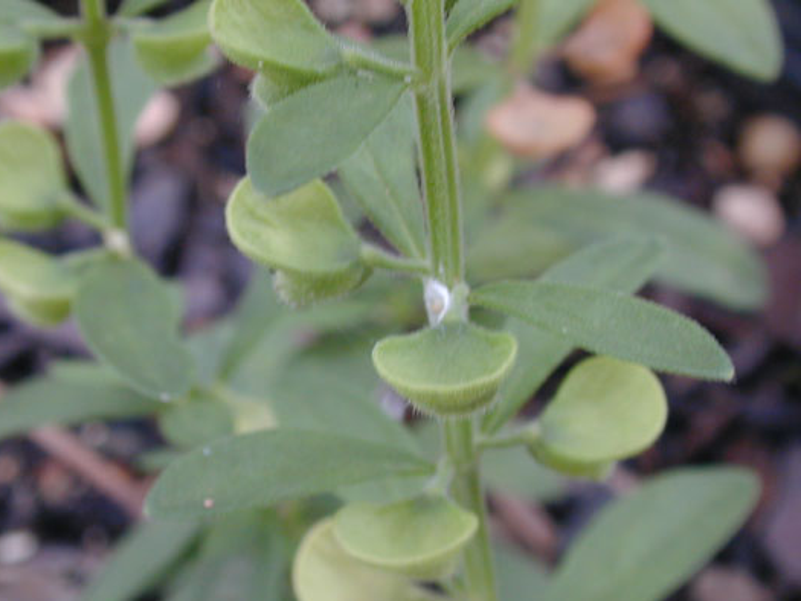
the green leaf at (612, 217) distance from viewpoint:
12.3 cm
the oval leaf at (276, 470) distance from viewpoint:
7.8 cm
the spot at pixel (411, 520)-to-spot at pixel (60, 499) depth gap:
5.7 cm
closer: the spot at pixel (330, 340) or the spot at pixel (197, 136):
The spot at pixel (330, 340)
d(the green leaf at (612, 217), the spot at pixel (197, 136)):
5.0 cm
